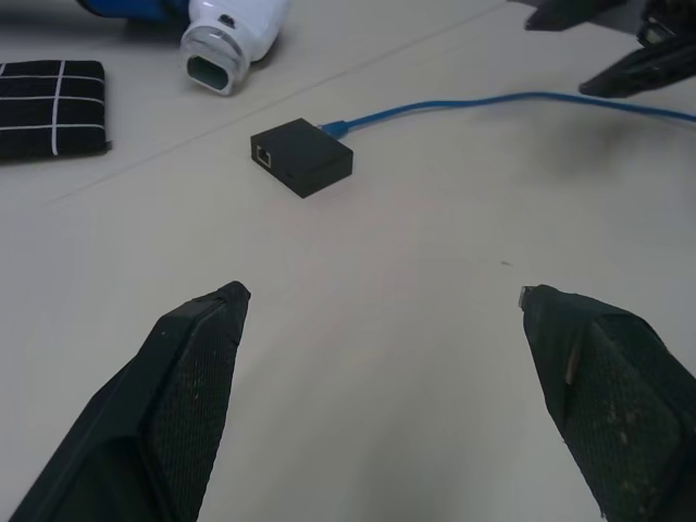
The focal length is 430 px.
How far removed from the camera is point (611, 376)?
0.067 m

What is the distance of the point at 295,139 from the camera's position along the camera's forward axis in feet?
0.925

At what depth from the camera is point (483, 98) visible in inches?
15.09

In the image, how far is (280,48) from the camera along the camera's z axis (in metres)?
0.416

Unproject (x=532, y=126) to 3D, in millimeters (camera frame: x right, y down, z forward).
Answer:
(153, -113, 356)

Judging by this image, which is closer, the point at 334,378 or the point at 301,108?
the point at 334,378

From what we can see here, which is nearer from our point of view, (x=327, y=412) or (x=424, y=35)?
(x=327, y=412)

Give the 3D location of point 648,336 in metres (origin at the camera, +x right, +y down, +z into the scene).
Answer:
(0.049, 0.012, 0.069)

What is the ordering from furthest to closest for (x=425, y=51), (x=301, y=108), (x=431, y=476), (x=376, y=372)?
(x=425, y=51)
(x=301, y=108)
(x=376, y=372)
(x=431, y=476)

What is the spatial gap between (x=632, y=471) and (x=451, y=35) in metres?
0.525

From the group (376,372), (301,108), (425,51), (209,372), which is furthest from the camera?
(425,51)

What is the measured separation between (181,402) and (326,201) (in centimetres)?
21.3

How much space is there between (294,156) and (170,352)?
0.219m

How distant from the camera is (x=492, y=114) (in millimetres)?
363

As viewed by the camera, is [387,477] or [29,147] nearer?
[387,477]

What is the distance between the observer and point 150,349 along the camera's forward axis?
0.225ft

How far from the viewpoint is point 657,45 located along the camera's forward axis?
246 mm

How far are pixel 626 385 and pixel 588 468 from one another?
1.9cm

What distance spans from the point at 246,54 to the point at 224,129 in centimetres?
7.2

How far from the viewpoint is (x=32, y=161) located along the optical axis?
269mm

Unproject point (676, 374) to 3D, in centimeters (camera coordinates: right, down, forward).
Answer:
(4.8, 1.6, 6.1)

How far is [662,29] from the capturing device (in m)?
0.261

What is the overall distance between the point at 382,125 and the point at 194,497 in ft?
1.008
